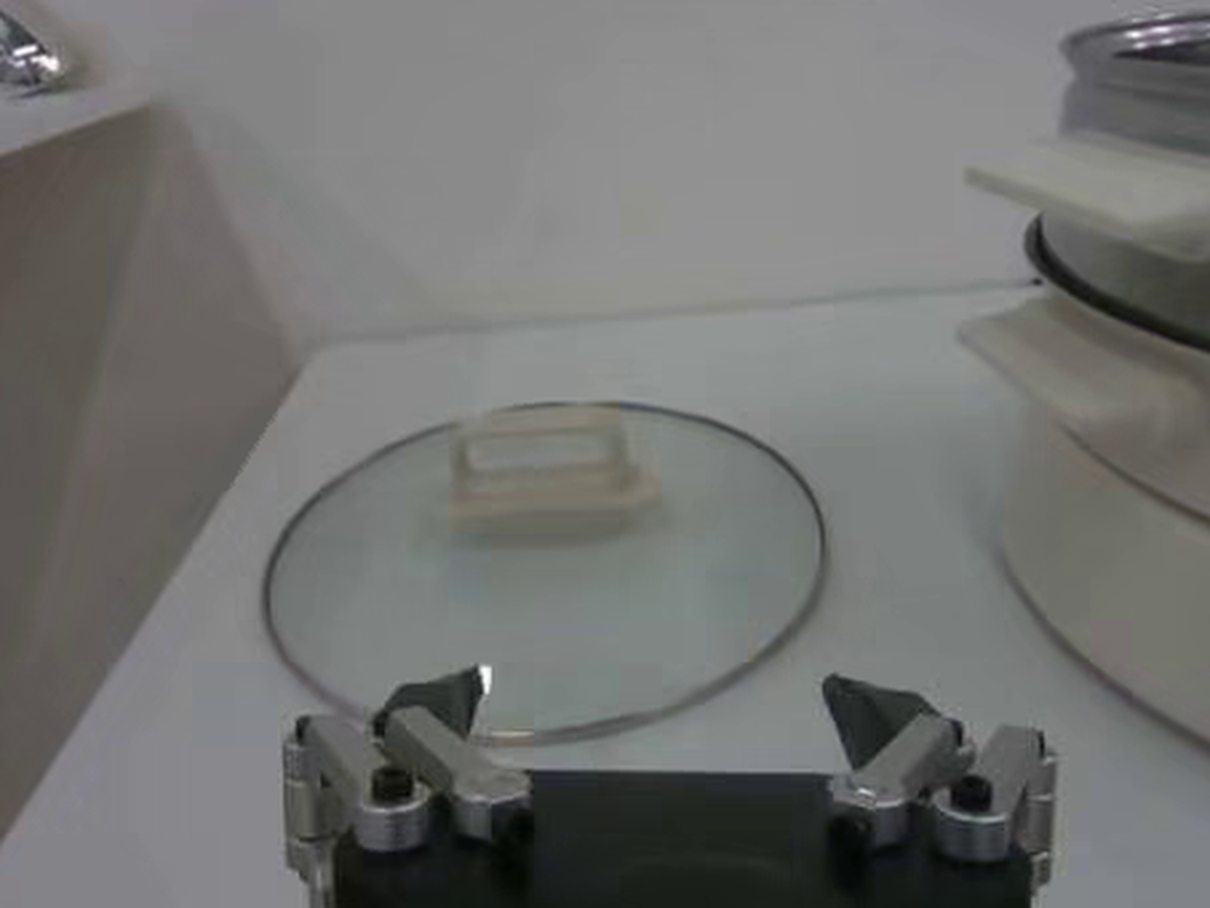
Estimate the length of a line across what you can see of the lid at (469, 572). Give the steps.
True size ≈ 27.7 cm
Edge pixels: (268, 572), (824, 572)
Size in pixels = 824 − 268 = 556 px
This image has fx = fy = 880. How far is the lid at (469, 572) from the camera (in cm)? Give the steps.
Distance from the camera = focal length × true size / size in pixels = 880 × 27.7 / 556 = 43.8 cm
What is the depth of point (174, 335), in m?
0.697
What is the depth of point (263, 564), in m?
0.452
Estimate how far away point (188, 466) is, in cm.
75.7
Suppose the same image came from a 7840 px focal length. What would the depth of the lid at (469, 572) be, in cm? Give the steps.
Distance from the camera = focal length × true size / size in pixels = 7840 × 27.7 / 556 = 390.6 cm
